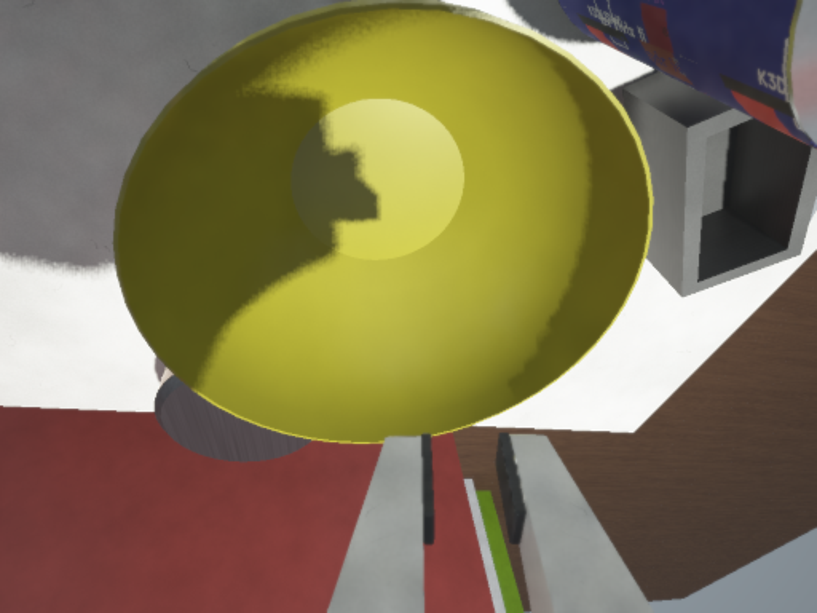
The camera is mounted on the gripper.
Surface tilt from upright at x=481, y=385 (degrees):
10 deg
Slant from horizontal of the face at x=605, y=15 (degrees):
90 deg
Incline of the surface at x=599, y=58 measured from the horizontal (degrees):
0 deg
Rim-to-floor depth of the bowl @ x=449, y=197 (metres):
0.073 meters
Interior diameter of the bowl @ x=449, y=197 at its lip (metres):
0.147 meters
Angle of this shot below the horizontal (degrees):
48 deg
